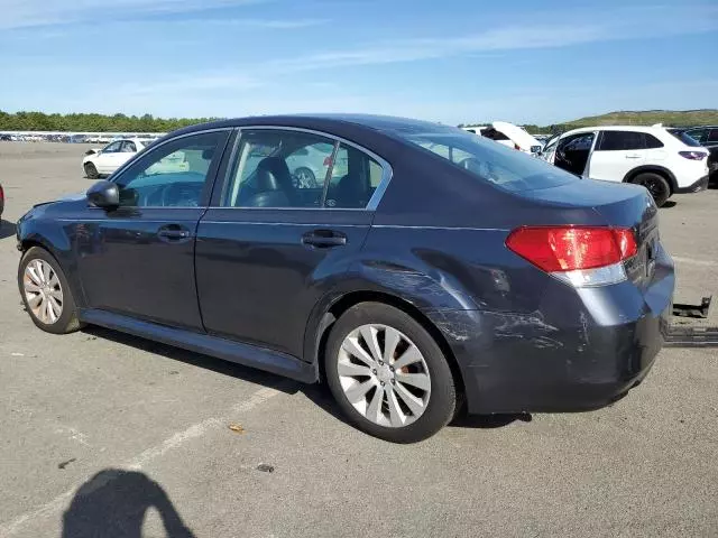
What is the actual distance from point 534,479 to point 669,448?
778 millimetres

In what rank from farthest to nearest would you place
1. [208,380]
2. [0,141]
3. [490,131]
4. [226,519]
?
[0,141] → [490,131] → [208,380] → [226,519]

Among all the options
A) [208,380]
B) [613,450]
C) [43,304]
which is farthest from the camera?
[43,304]

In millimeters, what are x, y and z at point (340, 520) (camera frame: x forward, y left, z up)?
(2652, 77, -1047)

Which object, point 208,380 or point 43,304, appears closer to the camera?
point 208,380

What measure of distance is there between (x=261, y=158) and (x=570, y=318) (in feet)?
6.64

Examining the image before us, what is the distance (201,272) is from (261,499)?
1473 mm

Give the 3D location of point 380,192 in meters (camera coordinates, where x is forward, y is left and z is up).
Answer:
(3.23, -0.11, 0.39)

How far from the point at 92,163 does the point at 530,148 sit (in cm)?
1439

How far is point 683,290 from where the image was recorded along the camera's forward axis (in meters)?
6.05

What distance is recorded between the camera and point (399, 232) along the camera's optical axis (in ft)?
10.1

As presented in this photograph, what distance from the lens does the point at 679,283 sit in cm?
638

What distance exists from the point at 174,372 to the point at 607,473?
2.72 m

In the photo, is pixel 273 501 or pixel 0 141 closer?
pixel 273 501

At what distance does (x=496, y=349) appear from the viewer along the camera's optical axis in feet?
9.46

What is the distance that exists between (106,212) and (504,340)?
2.91 meters

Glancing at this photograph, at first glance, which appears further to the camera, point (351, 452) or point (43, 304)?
point (43, 304)

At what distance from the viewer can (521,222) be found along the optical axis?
9.30 ft

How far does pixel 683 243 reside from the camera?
8.74 metres

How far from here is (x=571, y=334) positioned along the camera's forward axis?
2.75 meters

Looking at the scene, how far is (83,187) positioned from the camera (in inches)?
706

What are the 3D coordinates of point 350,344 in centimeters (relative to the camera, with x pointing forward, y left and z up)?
(329, 4, -39)

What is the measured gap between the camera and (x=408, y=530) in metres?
2.58
